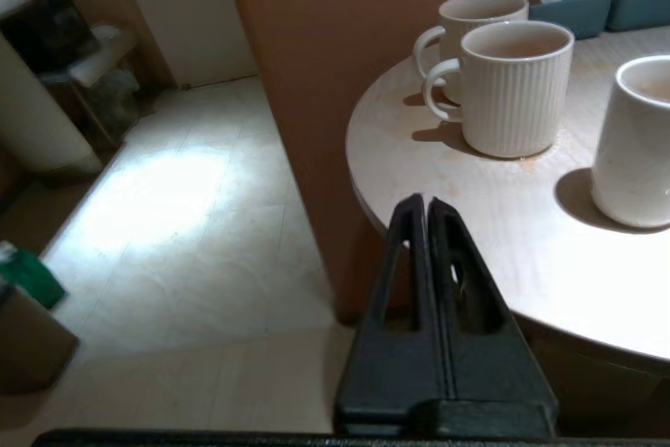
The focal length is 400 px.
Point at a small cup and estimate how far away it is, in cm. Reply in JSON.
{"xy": [514, 64], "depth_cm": 32.1}
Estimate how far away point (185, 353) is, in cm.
113.7
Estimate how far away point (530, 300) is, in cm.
26.4
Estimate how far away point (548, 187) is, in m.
0.35
